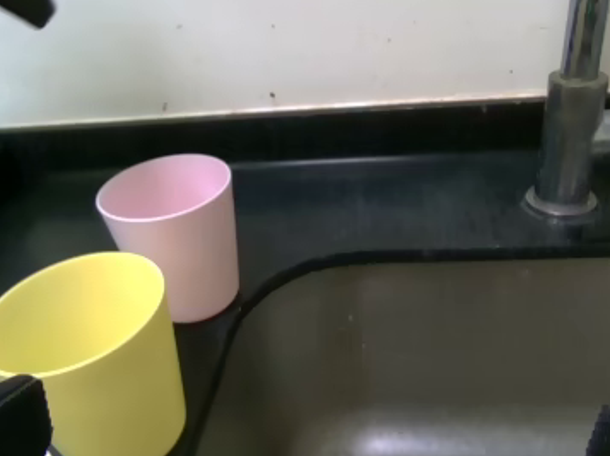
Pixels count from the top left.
If a sheet were pulled sideways across the picture so it covered the faucet before the pink cup at 168,198, which side would it come from, left or right?
A: right B: left
A: right
If I drag the pink cup at 168,198 straight away from the faucet, which way does it move in the image, right or left?
A: left B: right
A: left
If the photo were read like a map with north at the top, which of the yellow cup at 76,330 or the pink cup at 168,198 would be further south?
A: the yellow cup B: the pink cup
A: the yellow cup
